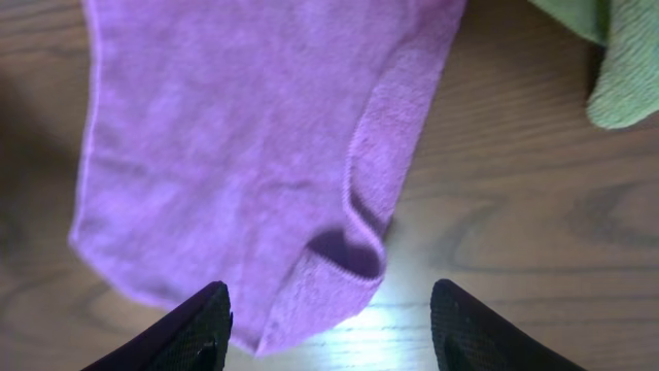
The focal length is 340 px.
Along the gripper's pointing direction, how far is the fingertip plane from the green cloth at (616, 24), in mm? 109mm.
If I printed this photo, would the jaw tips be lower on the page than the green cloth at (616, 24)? Yes.
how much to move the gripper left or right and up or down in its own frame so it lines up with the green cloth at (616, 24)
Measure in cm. 14cm to the right, 7cm up.
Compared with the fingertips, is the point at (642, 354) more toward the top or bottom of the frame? Bottom.
